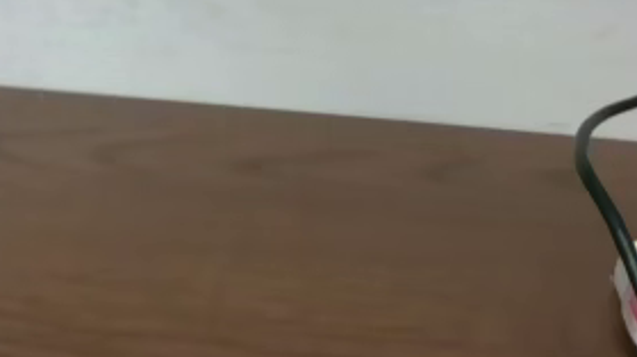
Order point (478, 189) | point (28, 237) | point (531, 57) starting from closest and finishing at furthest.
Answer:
point (28, 237)
point (478, 189)
point (531, 57)

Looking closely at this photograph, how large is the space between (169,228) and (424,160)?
199 mm

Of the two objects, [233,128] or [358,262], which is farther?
[233,128]

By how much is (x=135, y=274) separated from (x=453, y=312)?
178 millimetres

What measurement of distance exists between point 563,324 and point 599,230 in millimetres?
109

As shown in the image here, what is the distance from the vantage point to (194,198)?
49.9 cm

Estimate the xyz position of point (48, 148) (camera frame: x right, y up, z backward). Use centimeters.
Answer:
(-19.3, 2.0, -56.2)

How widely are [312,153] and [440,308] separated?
206 mm

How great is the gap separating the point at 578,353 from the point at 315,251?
16.5 cm

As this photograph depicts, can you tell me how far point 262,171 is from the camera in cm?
53.8

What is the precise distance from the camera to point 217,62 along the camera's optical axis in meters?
0.63

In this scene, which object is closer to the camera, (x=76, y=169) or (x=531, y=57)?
(x=76, y=169)

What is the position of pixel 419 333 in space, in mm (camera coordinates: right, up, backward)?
(53, -81, -376)

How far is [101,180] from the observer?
52.0 centimetres

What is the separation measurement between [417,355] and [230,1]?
0.35 m

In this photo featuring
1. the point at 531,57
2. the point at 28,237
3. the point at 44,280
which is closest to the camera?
the point at 44,280

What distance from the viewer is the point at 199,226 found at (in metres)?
0.47

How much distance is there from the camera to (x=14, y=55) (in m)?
0.65

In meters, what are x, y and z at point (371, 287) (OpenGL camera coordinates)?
(0.031, -0.062, -0.412)

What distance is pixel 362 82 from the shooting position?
0.62m

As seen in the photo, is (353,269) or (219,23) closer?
(353,269)

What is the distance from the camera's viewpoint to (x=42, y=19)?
0.63 m

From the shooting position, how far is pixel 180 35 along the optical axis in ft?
2.04
